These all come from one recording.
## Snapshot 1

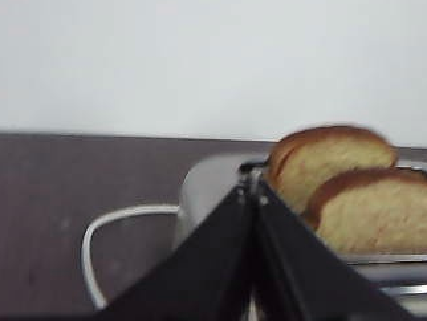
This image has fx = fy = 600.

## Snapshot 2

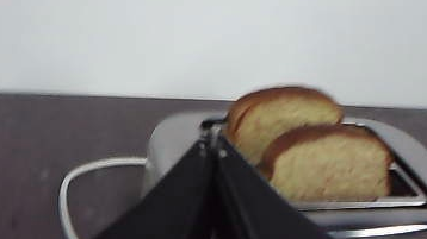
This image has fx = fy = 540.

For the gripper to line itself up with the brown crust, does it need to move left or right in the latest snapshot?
Right.
